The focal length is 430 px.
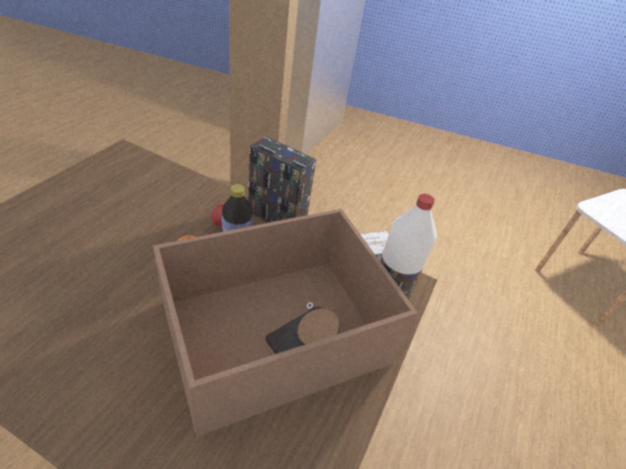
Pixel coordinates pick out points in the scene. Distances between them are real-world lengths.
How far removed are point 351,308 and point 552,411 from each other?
1.309m

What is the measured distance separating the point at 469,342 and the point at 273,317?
4.384 feet

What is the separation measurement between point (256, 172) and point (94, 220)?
1.383ft

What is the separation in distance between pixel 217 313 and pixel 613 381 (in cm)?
188.2

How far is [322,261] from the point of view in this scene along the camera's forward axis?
1034 millimetres

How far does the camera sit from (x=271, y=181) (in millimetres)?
1043

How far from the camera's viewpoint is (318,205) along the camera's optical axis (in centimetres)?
252.9

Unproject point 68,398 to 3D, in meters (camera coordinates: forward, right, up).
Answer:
(0.740, -0.423, -0.284)

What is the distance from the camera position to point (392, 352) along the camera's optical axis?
2.724 ft

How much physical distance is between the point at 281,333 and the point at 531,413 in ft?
4.503

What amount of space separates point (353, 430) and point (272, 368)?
0.215 m

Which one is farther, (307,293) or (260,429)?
(307,293)

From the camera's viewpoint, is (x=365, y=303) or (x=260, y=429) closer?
(x=260, y=429)

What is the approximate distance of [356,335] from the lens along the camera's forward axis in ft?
2.346

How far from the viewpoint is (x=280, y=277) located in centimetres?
99.7

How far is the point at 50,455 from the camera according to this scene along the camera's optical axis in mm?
672

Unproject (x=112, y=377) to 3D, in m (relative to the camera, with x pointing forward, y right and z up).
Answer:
(0.776, -0.364, -0.260)

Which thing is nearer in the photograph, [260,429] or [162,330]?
[260,429]

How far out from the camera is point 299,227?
3.008ft

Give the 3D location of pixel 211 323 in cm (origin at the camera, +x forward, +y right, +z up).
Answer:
(88.2, -20.9, -18.5)

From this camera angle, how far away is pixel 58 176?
3.827 ft
